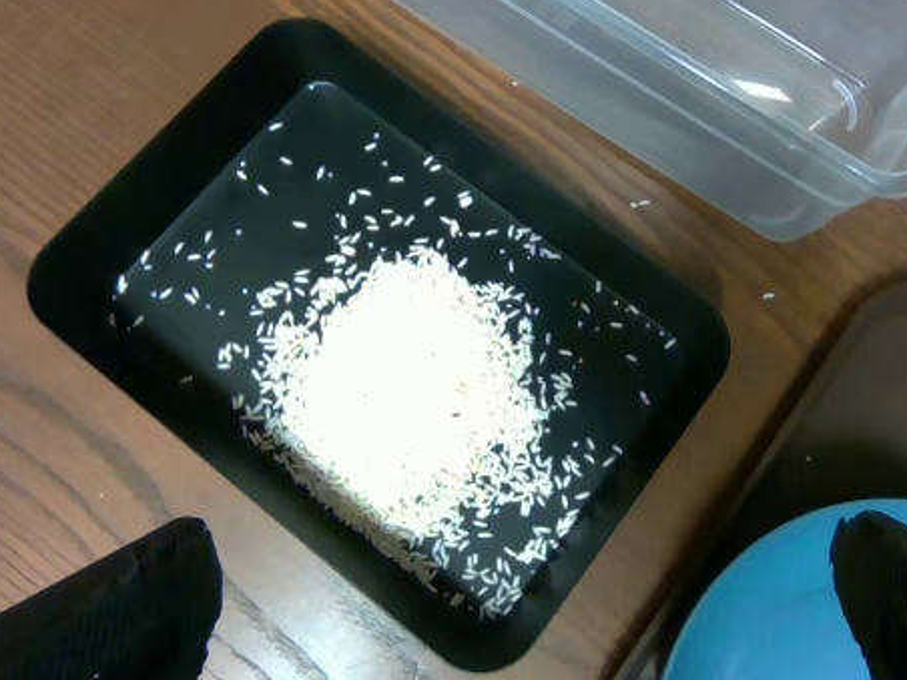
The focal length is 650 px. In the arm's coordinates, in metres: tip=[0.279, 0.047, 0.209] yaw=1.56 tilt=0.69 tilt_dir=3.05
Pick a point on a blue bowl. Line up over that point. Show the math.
Blue bowl: at (765, 630)
Where the gripper would land: (488, 499)
Gap right in the image ≈ 0.126 m
Gap up in the image ≈ -0.057 m
Image right, in the arm's axes = (cos(yaw), sin(yaw)) = (cos(1.56), sin(1.56)) = (0.011, 1.000)
Image up, in the arm's axes = (-sin(yaw), cos(yaw)) = (-1.000, 0.011)
Move = gap right × image right + gap up × image up = 0.126 × (0.011, 1.000) + (-0.057) × (-1.000, 0.011) = (0.058, 0.125) m
Target = tip + move = (0.279, 0.047) + (0.058, 0.125) = (0.337, 0.172) m
Length of the move = √(0.058² + 0.125²) = 0.138 m
Lined up already (within 0.02 m)? 0.138 ≥ 0.02, so no
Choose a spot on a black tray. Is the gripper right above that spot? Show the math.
Black tray: at (297, 59)
Where the gripper would land: (488, 499)
Gap right in the image ≈ -0.103 m
Gap up in the image ≈ 0.216 m
Image right, in the arm's axes = (cos(yaw), sin(yaw)) = (cos(1.56), sin(1.56)) = (0.011, 1.000)
Image up, in the arm's axes = (-sin(yaw), cos(yaw)) = (-1.000, 0.011)
Move = gap right × image right + gap up × image up = -0.103 × (0.011, 1.000) + 0.216 × (-1.000, 0.011) = (-0.217, -0.101) m
Target = tip + move = (0.279, 0.047) + (-0.217, -0.101) = (0.062, -0.054) m
Length of the move = √((-0.217)² + (-0.101)²) = 0.239 m
Lined up (within 0.02 m)? 0.239 ≥ 0.02, so no
